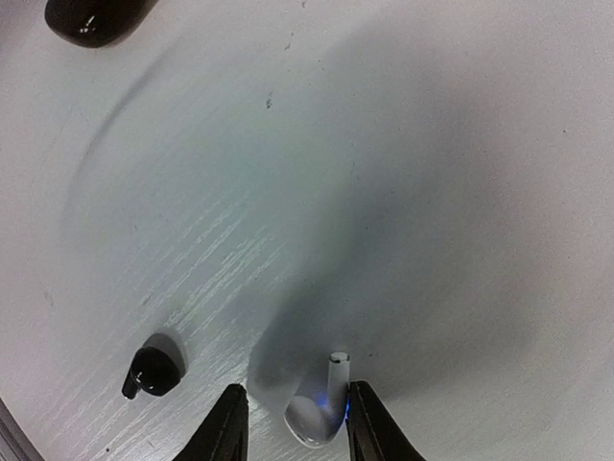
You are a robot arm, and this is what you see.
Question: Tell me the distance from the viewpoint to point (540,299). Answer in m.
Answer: 0.085 m

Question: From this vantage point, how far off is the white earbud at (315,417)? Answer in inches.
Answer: 3.5 in

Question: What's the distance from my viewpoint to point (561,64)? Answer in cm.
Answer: 8.0 cm

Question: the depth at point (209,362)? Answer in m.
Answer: 0.102 m

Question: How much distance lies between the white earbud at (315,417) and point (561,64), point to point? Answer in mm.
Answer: 144 mm

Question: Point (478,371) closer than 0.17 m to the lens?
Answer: yes

